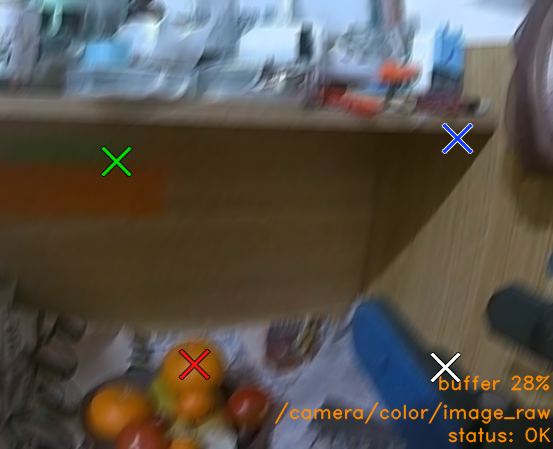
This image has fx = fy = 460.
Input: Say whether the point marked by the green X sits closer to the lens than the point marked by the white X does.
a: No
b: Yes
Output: a
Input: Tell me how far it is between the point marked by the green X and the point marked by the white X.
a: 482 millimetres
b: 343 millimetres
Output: a
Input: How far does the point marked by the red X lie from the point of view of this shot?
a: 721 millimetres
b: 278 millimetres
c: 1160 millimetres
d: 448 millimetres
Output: d
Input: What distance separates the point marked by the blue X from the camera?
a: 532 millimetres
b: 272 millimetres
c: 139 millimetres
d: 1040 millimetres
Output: a
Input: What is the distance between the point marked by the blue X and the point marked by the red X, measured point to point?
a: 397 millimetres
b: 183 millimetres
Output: a
